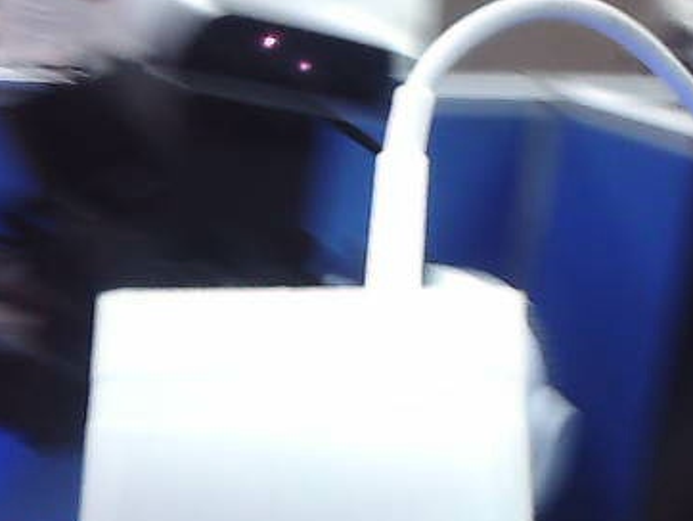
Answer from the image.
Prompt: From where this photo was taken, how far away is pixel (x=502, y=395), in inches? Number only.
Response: 3.4

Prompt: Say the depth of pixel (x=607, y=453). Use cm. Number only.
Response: 75.2

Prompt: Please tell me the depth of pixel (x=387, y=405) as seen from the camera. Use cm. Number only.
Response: 8.6

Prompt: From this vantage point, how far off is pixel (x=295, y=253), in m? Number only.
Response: 0.275

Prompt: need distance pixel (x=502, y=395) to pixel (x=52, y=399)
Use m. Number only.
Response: 0.199

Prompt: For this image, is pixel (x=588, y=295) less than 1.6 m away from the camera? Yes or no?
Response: Yes

